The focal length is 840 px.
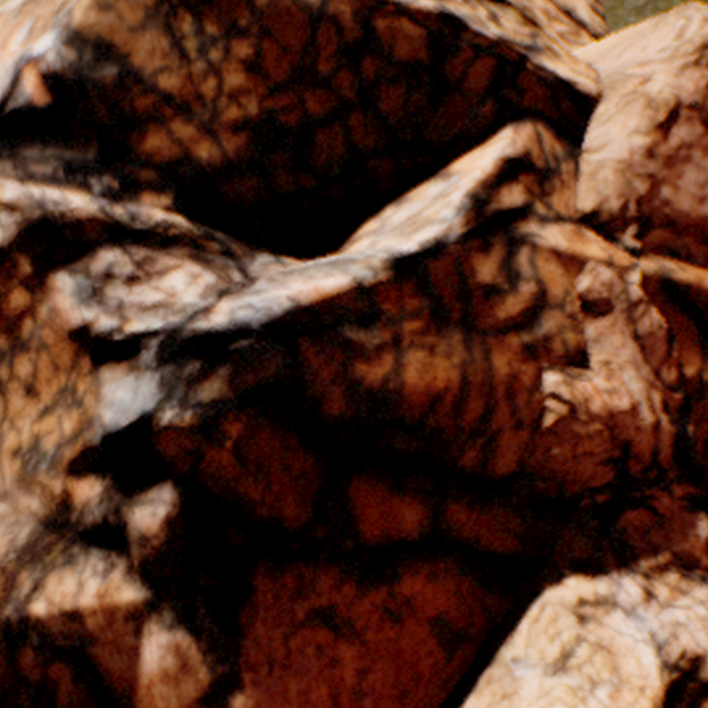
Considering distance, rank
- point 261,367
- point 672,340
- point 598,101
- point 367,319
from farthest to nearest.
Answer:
point 598,101 → point 672,340 → point 367,319 → point 261,367

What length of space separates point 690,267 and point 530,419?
2.85 meters

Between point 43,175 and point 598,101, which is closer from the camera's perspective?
point 43,175

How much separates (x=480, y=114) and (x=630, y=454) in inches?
153

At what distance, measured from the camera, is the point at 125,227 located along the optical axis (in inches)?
335

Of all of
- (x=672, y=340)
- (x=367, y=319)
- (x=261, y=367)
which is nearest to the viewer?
(x=261, y=367)

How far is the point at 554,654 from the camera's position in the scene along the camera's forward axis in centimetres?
791

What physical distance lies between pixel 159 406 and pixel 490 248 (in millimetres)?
3637

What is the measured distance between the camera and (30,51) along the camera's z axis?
355 inches

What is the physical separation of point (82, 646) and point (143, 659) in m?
0.56

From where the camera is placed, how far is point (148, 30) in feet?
29.9

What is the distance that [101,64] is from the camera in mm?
8870

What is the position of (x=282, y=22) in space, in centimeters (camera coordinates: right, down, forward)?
(-85, -347, 949)

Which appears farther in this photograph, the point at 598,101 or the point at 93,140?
the point at 598,101

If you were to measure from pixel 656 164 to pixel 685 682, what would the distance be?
17.7ft

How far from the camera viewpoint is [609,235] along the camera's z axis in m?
9.84

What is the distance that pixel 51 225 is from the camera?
814cm

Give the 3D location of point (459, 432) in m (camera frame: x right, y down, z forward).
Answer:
(0.92, 0.79, 8.32)

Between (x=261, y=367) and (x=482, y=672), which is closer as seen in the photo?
(x=261, y=367)

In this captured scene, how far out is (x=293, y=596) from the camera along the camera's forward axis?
7.54 m

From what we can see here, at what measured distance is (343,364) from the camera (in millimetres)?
7636

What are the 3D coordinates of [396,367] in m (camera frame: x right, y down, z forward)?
(0.32, 0.16, 7.93)

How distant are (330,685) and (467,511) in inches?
83.7
